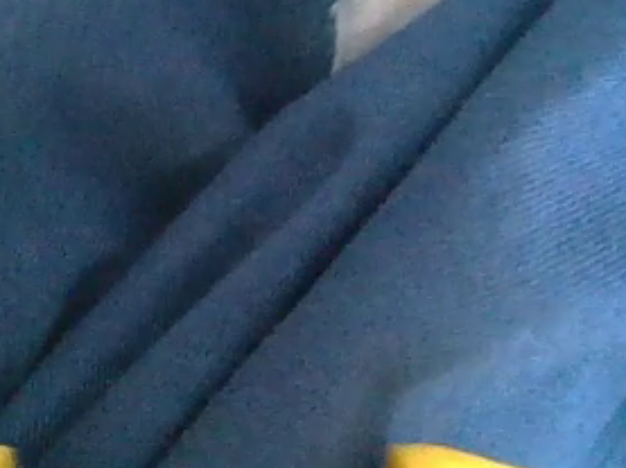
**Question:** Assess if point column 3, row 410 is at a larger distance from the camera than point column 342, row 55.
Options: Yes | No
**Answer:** No

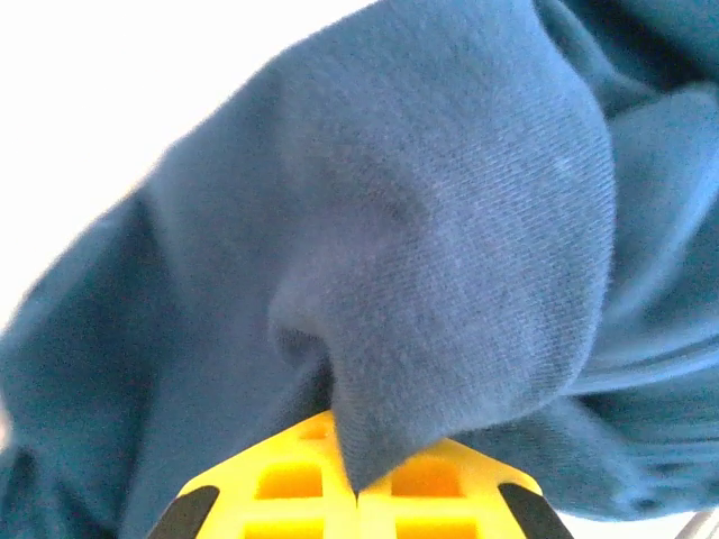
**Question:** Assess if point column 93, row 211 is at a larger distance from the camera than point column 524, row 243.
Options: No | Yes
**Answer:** Yes

